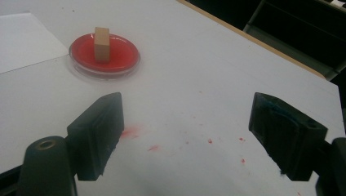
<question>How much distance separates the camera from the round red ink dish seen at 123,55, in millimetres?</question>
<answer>214 mm.</answer>
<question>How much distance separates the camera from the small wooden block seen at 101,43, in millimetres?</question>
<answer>179 mm.</answer>
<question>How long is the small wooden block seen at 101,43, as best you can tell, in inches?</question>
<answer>1.5 in, roughly.</answer>
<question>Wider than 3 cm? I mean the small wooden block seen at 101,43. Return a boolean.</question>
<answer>false</answer>
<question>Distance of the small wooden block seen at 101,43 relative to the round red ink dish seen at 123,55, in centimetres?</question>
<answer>About 3.8 cm apart.</answer>
